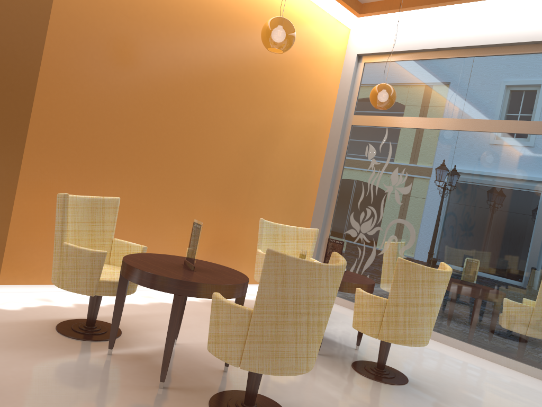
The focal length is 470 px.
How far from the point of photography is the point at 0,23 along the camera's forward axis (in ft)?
12.0

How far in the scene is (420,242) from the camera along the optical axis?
579 centimetres

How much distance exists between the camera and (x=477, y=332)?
521 cm

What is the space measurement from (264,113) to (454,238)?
2.73 metres

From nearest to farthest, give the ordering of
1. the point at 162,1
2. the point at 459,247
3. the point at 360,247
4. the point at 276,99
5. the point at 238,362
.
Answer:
the point at 238,362 < the point at 162,1 < the point at 459,247 < the point at 276,99 < the point at 360,247

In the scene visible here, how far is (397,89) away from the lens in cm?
626

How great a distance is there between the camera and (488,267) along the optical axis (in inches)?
205

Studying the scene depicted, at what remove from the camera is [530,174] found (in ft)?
16.6

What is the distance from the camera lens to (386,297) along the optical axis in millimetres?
5998

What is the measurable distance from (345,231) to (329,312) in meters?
3.93

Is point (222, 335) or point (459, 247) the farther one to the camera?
point (459, 247)

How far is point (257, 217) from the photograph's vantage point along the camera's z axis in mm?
6026

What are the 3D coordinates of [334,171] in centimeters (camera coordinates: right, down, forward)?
(91, -46, 673)

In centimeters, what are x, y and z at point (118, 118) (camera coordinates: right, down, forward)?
(-145, -81, 446)

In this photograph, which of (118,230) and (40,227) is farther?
(118,230)

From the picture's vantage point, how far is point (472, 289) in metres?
5.30

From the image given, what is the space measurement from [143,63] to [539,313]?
15.5ft

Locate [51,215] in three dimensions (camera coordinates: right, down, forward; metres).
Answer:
(-1.94, 0.11, 4.15)

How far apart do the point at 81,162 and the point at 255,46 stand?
8.18ft

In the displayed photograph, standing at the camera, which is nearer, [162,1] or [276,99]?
[162,1]

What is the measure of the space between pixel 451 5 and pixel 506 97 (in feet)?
4.07

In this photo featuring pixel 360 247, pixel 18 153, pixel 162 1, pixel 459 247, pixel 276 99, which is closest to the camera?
pixel 18 153

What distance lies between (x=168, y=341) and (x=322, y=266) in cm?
109
